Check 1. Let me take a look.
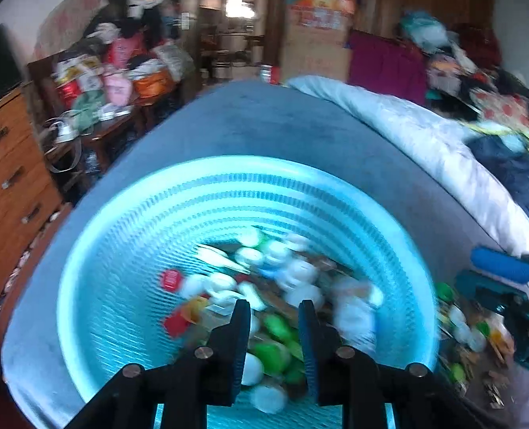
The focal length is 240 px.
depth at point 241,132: 64cm
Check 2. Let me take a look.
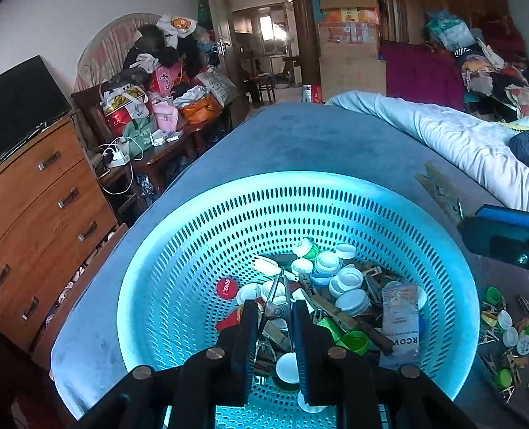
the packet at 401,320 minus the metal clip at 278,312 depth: -5cm
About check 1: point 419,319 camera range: 16cm
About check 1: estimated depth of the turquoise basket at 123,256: 24cm
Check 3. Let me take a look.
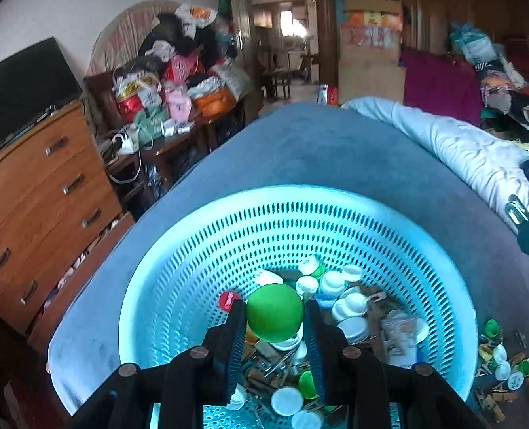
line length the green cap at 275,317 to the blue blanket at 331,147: 69cm
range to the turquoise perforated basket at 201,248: 29cm
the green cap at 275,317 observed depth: 11cm
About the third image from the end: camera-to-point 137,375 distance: 6cm
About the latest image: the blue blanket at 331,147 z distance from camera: 71cm
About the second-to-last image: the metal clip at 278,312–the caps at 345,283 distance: 9cm
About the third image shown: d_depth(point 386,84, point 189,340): 99cm
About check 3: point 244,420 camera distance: 18cm
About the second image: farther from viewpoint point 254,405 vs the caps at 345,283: the caps at 345,283
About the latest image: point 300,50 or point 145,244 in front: point 145,244
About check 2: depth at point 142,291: 20cm
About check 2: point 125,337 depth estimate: 15cm
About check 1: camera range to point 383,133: 72cm
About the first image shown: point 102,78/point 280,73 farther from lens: point 280,73
